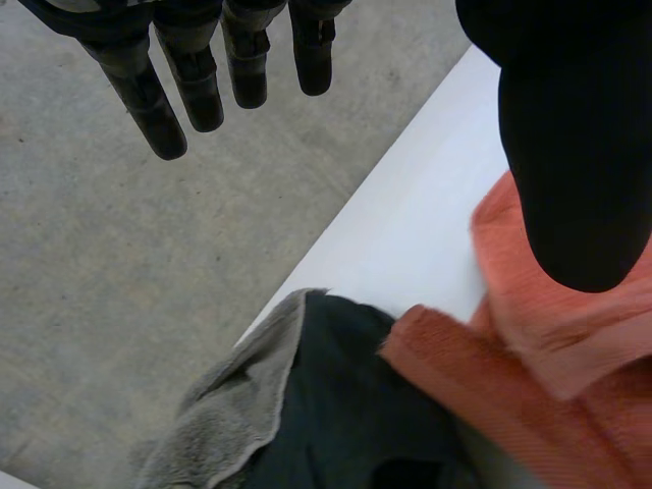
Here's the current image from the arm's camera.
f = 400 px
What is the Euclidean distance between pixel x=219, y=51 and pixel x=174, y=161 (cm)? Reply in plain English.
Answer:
The real-world distance between pixel x=219, y=51 and pixel x=174, y=161 is approximately 17.0 cm.
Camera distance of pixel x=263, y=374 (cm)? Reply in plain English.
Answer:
The picture puts pixel x=263, y=374 at a depth of 30.5 cm.
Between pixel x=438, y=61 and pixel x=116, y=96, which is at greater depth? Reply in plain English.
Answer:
Of pixel x=438, y=61 and pixel x=116, y=96, the one sitting further away is pixel x=438, y=61.
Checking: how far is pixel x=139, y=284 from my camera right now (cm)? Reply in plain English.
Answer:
Pixel x=139, y=284 has a depth from the camera of 53.9 cm.
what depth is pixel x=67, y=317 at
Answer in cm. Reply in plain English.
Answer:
The distance from the camera to pixel x=67, y=317 is 50.9 cm.
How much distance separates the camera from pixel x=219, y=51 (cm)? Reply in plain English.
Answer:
The estimated depth of pixel x=219, y=51 from the camera is 56.3 cm.
